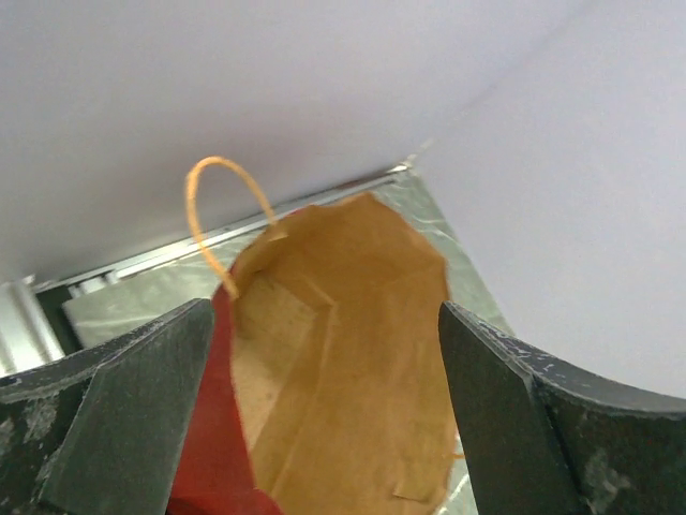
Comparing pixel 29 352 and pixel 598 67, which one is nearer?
pixel 29 352

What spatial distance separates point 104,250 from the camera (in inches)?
19.16

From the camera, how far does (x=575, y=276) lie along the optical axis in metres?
0.766

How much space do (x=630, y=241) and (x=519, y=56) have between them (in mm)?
355

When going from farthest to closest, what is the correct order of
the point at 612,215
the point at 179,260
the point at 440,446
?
the point at 612,215, the point at 179,260, the point at 440,446

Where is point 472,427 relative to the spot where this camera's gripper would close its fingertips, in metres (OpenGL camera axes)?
(0.034, -0.027, 0.035)

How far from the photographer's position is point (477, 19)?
0.471m

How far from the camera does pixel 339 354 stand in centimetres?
54.2

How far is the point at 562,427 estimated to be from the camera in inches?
2.61

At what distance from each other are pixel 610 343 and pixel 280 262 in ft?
2.056

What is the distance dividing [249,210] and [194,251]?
107mm

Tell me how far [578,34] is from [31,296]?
822 millimetres

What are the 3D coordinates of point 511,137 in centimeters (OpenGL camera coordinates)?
(30.9, 22.3, -76.0)

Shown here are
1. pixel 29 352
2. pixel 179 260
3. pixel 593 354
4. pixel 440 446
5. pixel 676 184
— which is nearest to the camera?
pixel 440 446

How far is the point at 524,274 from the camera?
32.84 inches

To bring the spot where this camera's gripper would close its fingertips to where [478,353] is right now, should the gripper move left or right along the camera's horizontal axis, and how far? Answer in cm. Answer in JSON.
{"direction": "right", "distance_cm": 3.4}

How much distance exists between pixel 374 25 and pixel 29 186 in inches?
12.16

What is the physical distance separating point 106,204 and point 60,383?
37.1 centimetres

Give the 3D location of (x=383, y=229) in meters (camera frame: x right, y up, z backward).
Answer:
(0.043, 0.033, -0.438)

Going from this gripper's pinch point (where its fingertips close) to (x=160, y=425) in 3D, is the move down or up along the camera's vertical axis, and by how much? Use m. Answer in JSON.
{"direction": "down", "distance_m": 0.024}

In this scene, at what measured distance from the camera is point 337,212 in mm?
429

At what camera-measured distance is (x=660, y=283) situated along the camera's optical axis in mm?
677

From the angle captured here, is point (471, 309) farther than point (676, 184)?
Yes

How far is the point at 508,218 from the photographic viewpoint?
2.680 feet

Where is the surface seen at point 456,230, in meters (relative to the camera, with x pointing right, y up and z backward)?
(0.247, 0.066, -0.909)

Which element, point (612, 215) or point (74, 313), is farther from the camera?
point (612, 215)

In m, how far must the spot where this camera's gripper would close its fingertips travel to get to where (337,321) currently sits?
0.432
